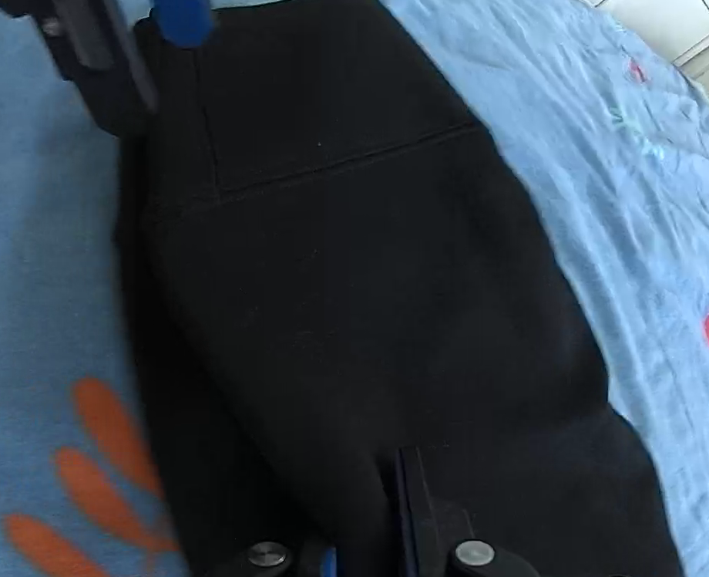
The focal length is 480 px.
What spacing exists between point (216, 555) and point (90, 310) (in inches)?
3.24

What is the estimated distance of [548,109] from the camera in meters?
0.302

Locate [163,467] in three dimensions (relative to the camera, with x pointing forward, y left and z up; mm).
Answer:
(121, 55, -50)

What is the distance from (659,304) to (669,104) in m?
0.491

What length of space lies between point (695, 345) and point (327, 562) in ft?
1.035

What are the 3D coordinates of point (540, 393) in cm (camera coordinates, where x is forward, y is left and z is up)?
(16.2, -6.8, -3.7)

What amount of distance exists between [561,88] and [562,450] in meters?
0.297

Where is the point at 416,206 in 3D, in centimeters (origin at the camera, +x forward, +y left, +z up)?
(17.7, -2.3, 3.1)

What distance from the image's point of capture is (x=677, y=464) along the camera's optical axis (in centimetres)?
21.3

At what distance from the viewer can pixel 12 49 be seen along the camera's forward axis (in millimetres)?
151

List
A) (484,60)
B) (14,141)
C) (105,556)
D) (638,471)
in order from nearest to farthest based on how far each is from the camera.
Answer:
(105,556) → (14,141) → (638,471) → (484,60)

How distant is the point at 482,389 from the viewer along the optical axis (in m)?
0.154

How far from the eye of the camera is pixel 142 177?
155 mm

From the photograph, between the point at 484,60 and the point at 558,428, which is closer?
the point at 558,428

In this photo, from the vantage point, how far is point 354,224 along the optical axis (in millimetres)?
165

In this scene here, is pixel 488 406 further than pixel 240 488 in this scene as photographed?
Yes

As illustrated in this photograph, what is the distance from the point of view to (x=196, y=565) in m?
0.112

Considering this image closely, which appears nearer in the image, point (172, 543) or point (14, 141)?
point (172, 543)

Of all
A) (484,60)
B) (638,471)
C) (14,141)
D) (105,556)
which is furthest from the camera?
(484,60)

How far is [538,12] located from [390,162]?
1.264 feet

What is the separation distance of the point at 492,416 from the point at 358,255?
0.232 feet

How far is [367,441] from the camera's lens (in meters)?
0.125

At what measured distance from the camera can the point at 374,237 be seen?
165 millimetres
